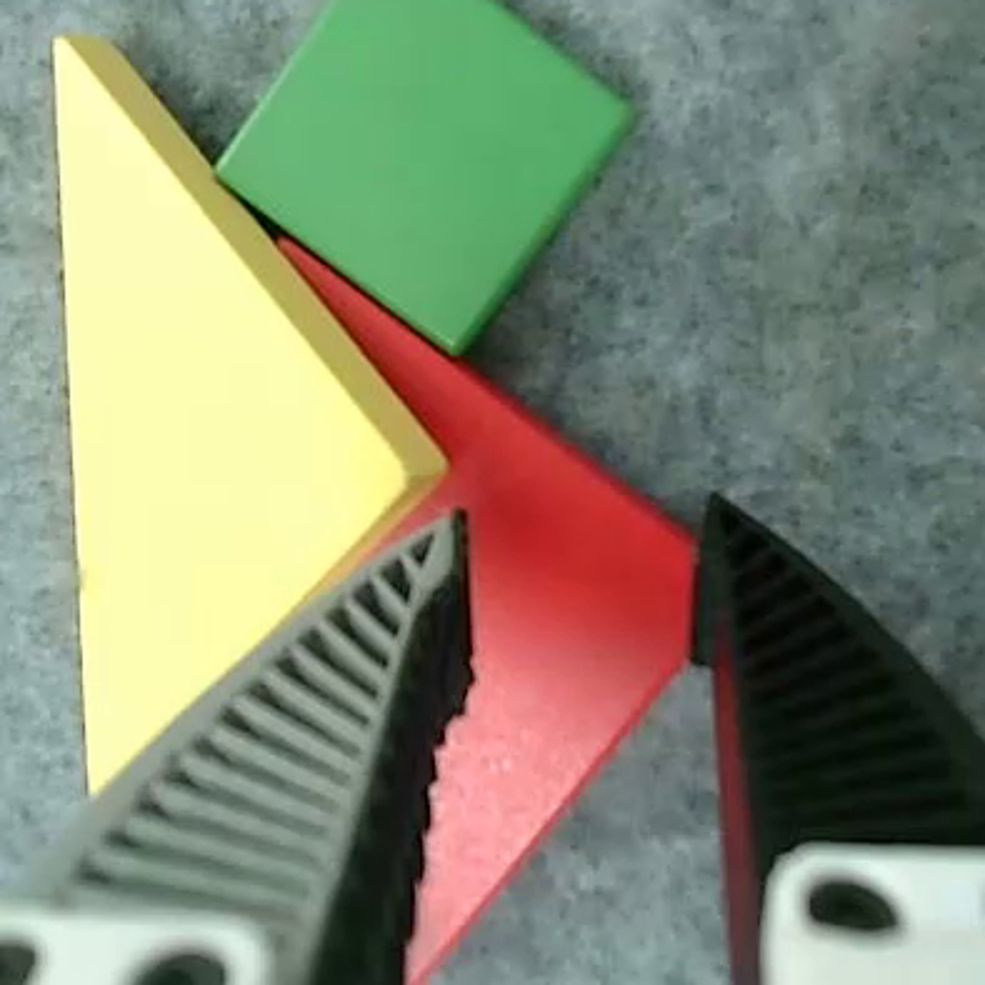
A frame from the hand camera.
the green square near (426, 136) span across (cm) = 4
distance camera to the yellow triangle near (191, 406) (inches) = 5
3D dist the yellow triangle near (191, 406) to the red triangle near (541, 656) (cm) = 5
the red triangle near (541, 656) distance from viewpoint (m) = 0.13
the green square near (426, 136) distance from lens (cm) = 13
